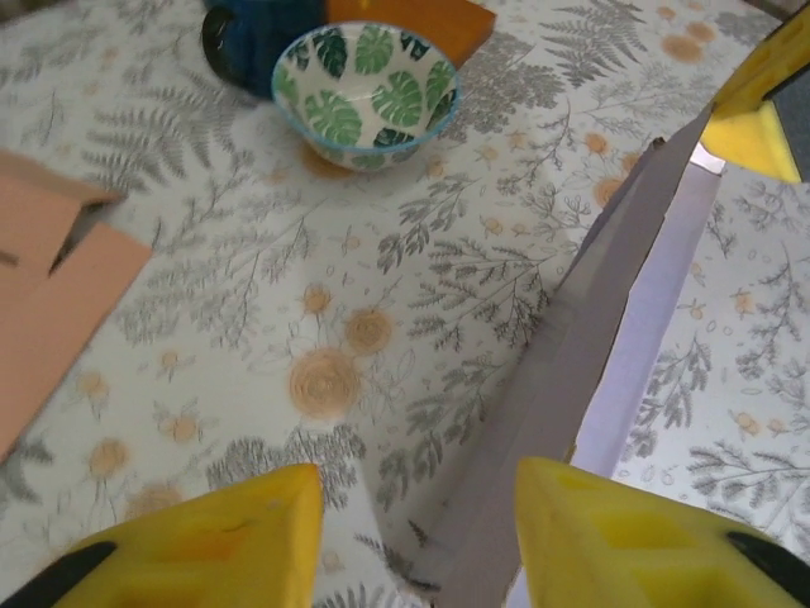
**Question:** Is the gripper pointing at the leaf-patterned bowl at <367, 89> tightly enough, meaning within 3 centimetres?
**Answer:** nope

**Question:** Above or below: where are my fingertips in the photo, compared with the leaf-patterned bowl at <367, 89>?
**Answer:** below

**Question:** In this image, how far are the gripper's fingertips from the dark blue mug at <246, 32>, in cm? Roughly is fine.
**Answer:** ~33 centimetres

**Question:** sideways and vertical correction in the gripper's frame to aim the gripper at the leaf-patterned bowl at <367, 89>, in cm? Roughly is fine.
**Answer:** 3 centimetres to the left / 6 centimetres up

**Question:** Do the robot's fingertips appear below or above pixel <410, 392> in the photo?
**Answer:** below

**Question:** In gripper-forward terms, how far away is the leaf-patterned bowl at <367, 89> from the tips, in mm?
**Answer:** ~338 millimetres

